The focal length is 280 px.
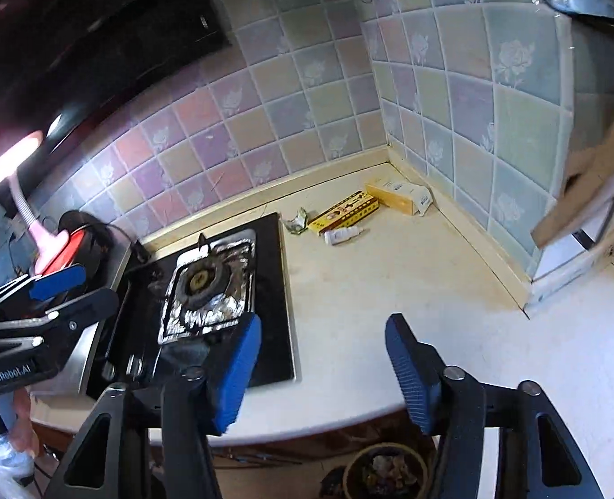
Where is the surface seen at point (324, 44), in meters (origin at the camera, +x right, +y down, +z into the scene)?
(0.035, -0.464, 0.502)

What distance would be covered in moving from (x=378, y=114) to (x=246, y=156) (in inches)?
13.81

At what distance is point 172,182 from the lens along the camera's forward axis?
2.169ft

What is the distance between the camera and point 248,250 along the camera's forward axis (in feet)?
1.90

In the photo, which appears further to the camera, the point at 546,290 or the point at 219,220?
the point at 219,220

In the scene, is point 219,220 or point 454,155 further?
point 219,220

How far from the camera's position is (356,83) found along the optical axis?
22.41 inches

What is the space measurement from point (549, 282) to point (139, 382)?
71.4 cm

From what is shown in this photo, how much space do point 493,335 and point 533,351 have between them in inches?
2.65

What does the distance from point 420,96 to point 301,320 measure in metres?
0.44

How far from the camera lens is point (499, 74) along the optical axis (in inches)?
8.17

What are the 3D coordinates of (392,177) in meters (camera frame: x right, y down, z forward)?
(0.206, -0.177, 0.635)

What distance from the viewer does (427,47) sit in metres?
0.31

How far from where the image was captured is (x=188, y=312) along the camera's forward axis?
49.6 cm

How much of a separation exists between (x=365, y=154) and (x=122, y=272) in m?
0.72

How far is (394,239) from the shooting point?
19.17 inches

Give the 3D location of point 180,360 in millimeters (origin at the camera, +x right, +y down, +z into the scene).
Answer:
(-229, 198, 433)

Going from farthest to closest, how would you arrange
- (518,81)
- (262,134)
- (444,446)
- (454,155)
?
1. (262,134)
2. (454,155)
3. (518,81)
4. (444,446)

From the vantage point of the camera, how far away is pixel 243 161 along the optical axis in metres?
0.66

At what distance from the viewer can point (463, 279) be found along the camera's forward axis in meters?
0.38

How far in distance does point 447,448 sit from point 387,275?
1.285ft

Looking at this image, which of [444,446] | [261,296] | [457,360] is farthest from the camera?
[261,296]

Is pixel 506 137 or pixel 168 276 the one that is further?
pixel 168 276
